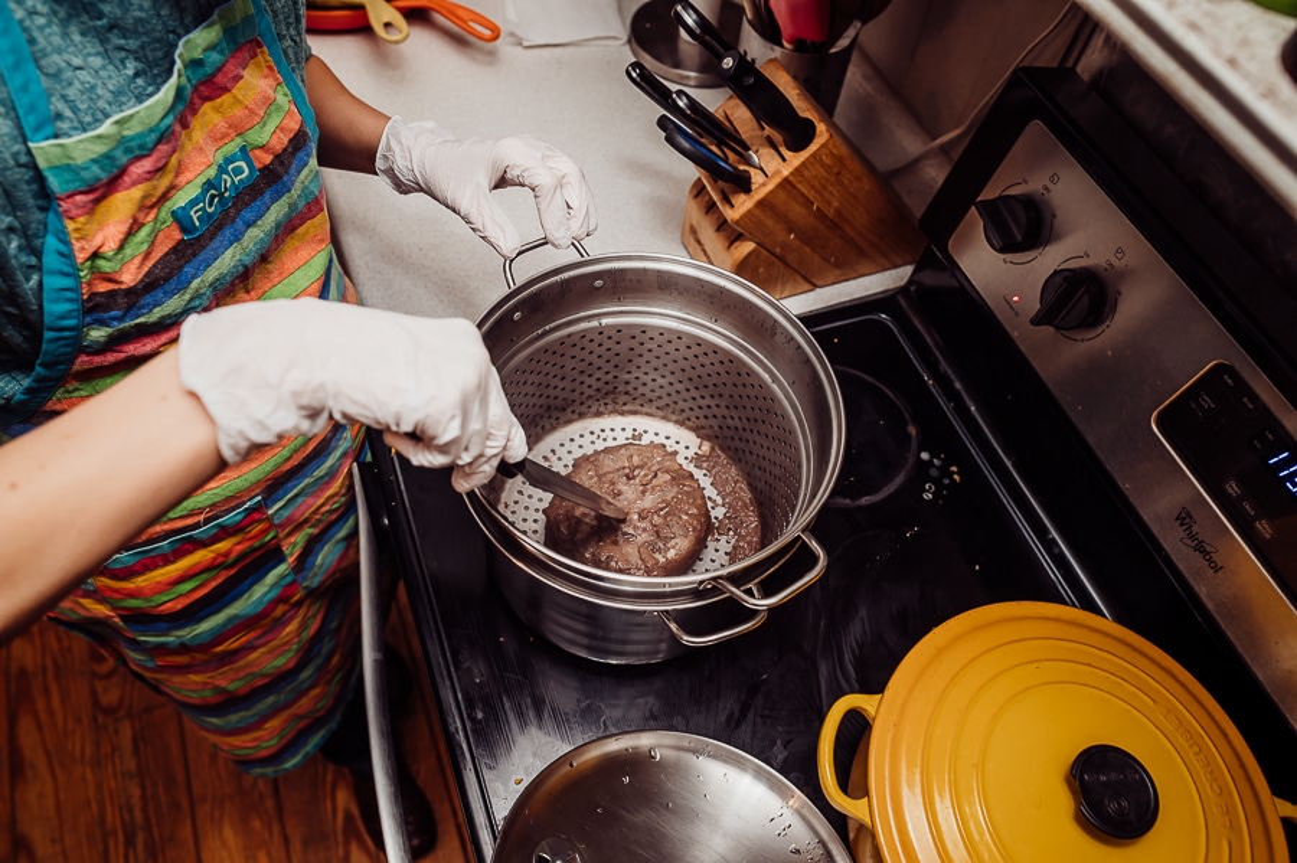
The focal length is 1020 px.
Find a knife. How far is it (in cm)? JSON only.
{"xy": [688, 114], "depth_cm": 76.7}
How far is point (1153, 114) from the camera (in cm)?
63.4
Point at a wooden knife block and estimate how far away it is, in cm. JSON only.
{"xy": [797, 206], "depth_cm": 80.6}
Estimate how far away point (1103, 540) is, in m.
0.709
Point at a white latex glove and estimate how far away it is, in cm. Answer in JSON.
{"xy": [350, 382], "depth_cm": 56.0}
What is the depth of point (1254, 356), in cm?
56.0
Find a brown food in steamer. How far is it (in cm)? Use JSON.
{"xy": [647, 507], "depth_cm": 74.2}
